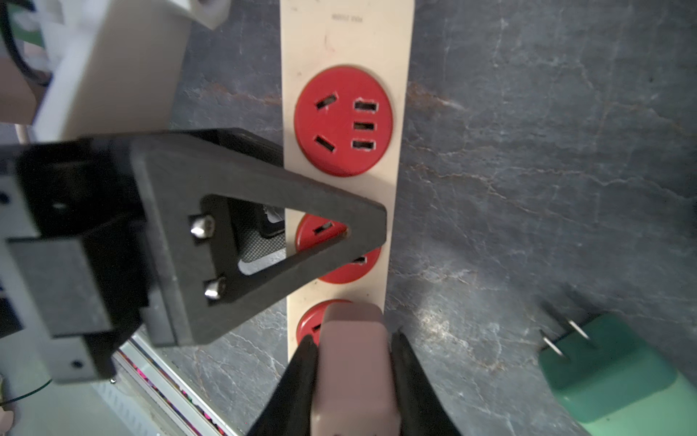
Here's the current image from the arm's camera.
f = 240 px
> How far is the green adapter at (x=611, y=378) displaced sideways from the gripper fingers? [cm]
Looks like 10.4 cm right.
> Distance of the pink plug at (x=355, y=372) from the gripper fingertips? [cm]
Something like 2.4 cm.
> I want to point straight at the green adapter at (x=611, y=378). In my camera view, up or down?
Nudge it down.
